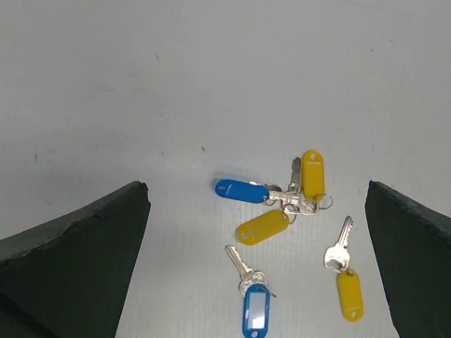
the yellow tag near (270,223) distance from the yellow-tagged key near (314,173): 63 mm.
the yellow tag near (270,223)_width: 19 mm.
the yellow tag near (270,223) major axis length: 47 mm.
